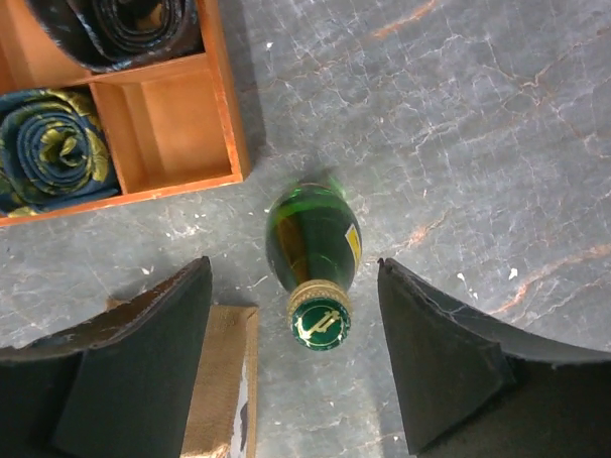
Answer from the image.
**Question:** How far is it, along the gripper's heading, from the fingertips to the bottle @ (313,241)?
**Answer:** 46mm

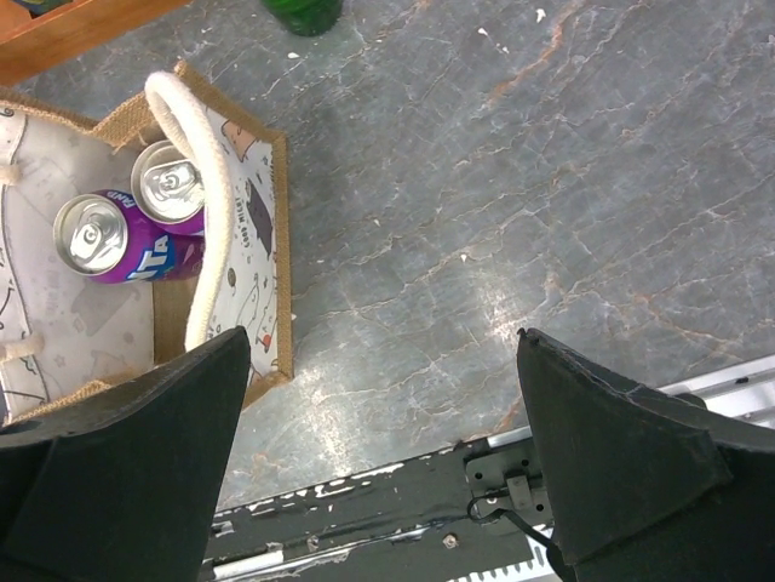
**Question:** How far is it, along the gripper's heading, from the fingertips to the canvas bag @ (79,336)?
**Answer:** 106mm

